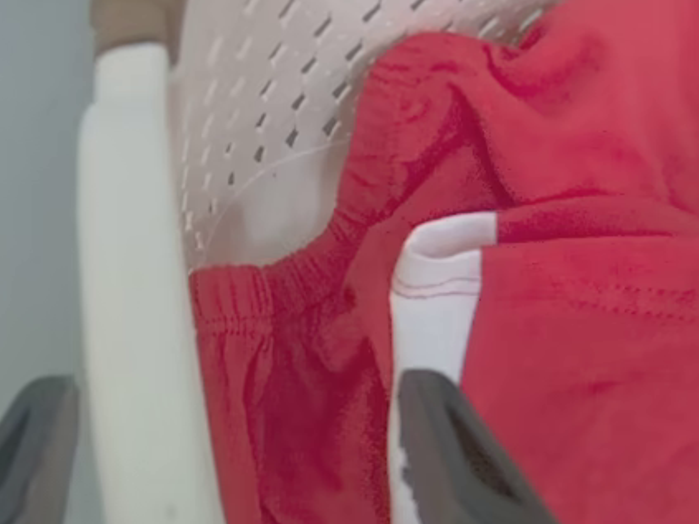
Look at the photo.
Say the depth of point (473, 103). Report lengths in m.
~0.203 metres
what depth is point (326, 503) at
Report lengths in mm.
~195 millimetres
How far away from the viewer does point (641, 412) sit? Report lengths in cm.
~17.4 centimetres
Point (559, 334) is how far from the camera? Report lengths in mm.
~172 millimetres
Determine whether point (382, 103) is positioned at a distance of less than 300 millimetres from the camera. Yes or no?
yes
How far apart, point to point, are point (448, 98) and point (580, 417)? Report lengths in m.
~0.082 metres
